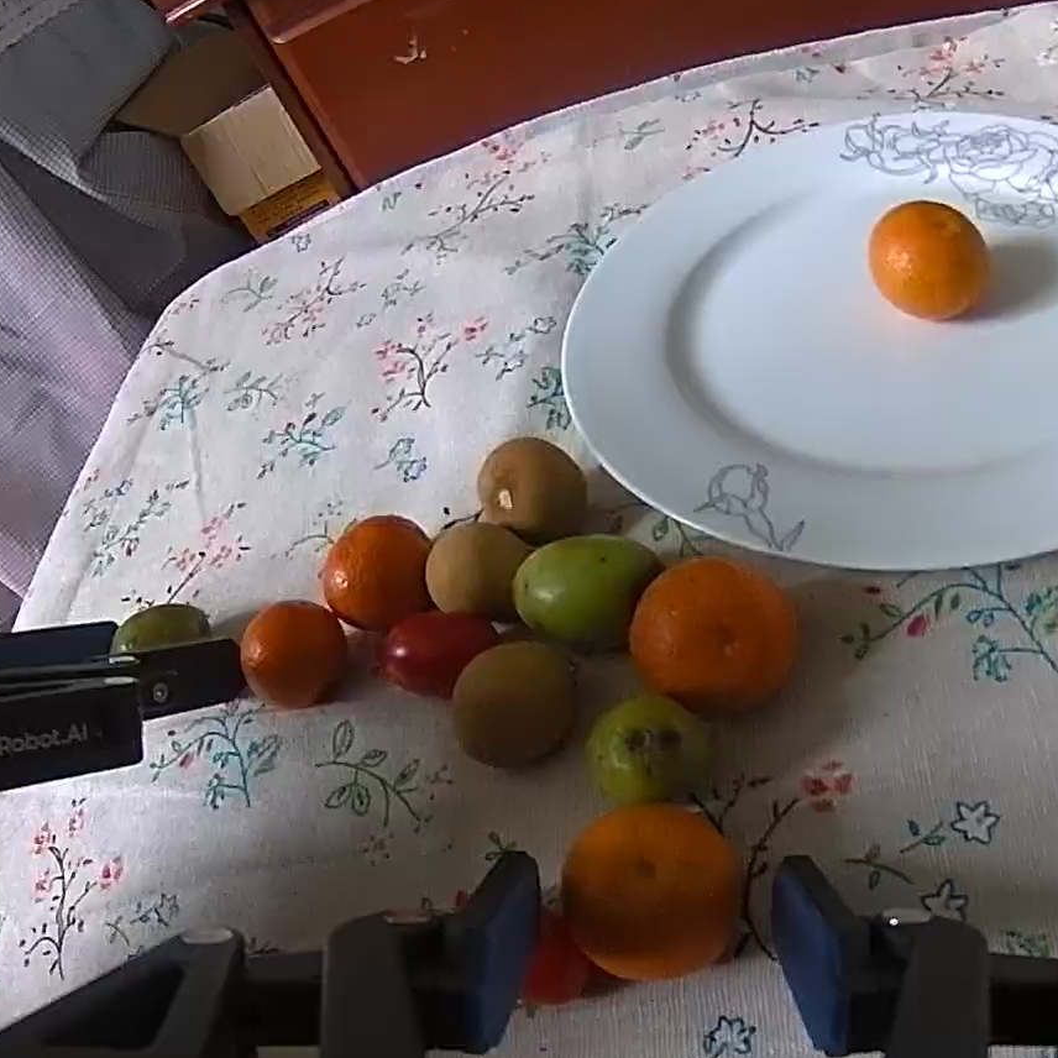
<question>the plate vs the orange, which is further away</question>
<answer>I think the plate.</answer>
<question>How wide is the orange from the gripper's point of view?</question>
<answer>I'd put it at 1.3 inches.</answer>
